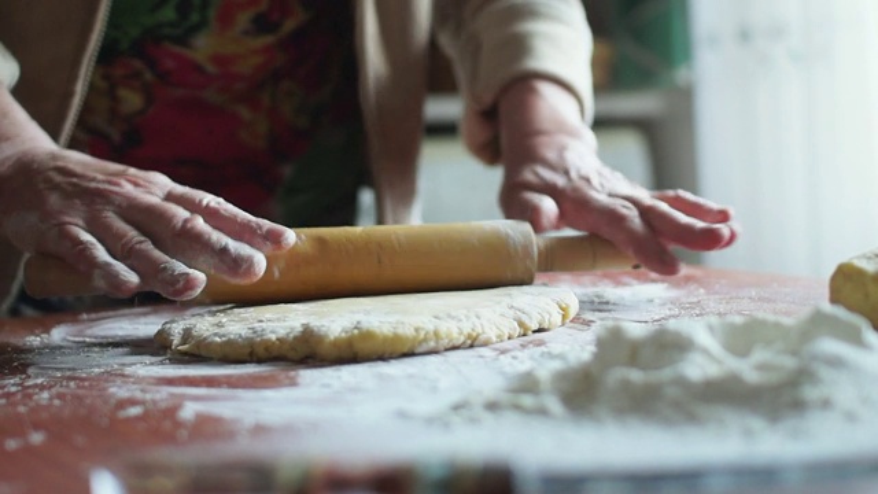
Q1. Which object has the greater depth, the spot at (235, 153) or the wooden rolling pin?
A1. The spot at (235, 153)

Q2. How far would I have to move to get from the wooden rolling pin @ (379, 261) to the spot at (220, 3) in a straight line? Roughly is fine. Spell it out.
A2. One foot

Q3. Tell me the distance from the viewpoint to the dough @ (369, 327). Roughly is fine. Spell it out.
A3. Three feet

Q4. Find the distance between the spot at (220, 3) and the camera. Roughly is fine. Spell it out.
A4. Four feet

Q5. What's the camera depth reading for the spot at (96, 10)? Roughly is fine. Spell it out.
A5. Four feet

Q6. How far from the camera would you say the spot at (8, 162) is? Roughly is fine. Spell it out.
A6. Four feet

